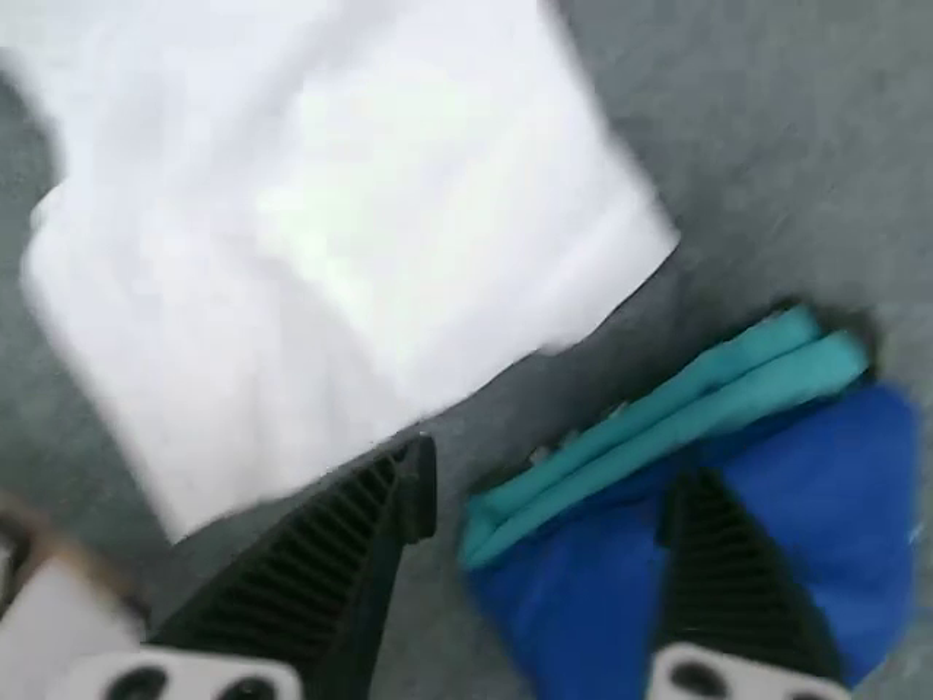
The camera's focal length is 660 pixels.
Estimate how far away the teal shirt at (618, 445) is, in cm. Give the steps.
Physical size ~ 16.6 cm
Opposite edges: (462, 522), (850, 332)
Apparent size = sqrt((850 - 462)**2 + (522 - 332)**2) = 432 px
Distance from the camera = focal length * physical size / apparent size = 660 * 16.6 / 432 = 25.4 cm
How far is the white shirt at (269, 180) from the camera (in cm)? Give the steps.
Physical size ~ 20.6 cm
Opposite edges: (32, 306), (561, 27)
Apparent size = sqrt((561 - 32)**2 + (306 - 27)**2) = 598 px
Distance from the camera = focal length * physical size / apparent size = 660 * 20.6 / 598 = 22.7 cm
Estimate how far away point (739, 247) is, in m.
0.28
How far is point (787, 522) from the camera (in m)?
0.25
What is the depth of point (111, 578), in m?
0.24
